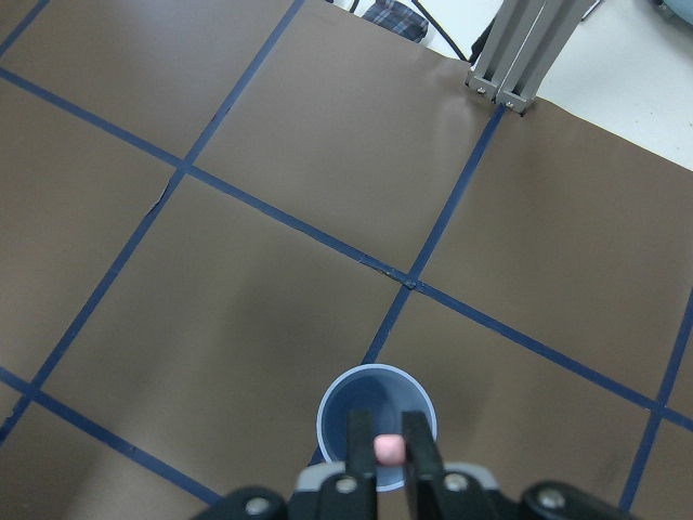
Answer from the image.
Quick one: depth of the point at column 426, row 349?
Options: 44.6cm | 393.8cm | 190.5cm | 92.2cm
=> 44.6cm
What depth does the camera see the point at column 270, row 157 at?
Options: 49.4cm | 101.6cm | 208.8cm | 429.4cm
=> 49.4cm
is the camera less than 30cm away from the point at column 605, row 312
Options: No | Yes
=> No
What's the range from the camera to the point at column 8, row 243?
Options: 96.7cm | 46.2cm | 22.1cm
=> 46.2cm
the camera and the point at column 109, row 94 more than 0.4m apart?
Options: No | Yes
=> Yes
